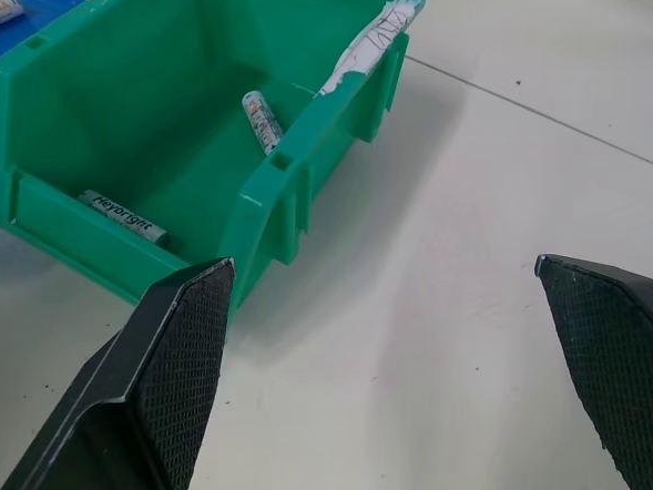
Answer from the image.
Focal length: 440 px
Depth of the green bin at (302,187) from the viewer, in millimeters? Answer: 182
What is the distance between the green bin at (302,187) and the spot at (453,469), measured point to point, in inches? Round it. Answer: 5
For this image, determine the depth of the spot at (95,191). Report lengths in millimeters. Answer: 223
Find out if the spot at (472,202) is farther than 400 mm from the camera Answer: no
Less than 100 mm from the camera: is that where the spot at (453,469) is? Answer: no
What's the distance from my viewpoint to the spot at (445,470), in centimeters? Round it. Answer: 18
